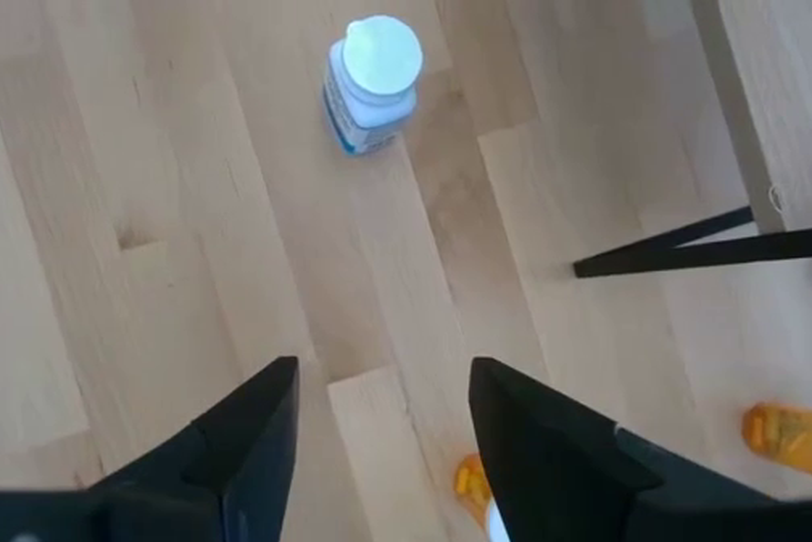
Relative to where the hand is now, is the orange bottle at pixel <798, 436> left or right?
Right.

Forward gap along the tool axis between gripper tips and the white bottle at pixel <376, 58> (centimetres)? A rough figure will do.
About 17 centimetres.

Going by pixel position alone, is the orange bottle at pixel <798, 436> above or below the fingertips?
In the image, the orange bottle at pixel <798, 436> is below the fingertips.

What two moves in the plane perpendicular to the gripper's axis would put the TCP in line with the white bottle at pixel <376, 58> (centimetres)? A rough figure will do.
Right: 1 centimetre, up: 7 centimetres.

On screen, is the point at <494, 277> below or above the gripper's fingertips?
In the picture, the point at <494, 277> is above the gripper's fingertips.

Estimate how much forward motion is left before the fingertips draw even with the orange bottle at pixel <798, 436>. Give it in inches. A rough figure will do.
About 7 inches.

